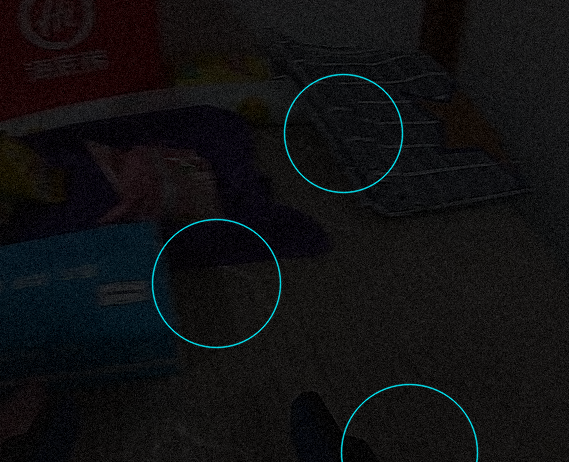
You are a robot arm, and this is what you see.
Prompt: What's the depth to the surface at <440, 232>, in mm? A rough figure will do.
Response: 379 mm

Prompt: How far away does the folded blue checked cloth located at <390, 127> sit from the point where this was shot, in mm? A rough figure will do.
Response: 448 mm

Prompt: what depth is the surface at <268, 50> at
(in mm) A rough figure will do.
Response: 550 mm

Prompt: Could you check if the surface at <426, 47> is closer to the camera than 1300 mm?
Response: yes

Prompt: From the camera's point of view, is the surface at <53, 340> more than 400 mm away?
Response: no

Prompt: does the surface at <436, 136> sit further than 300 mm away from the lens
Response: yes

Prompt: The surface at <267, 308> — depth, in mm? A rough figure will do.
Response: 279 mm

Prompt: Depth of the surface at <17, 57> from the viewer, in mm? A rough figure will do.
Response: 366 mm

